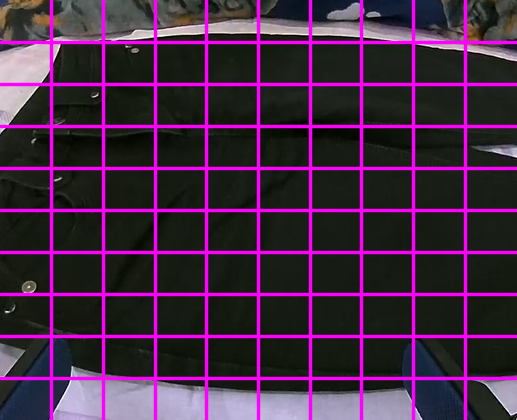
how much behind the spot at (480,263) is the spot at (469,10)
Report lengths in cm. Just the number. 20.0
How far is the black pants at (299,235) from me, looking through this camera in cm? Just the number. 26.3
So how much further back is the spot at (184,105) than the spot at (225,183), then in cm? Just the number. 6.3
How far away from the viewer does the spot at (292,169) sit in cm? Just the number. 29.8
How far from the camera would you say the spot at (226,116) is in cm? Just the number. 33.5
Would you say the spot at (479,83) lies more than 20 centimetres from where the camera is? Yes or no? Yes.
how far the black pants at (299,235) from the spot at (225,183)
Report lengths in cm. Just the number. 6.8
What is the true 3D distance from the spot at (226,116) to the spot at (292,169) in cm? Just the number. 8.1
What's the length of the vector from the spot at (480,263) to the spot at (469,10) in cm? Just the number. 38.6
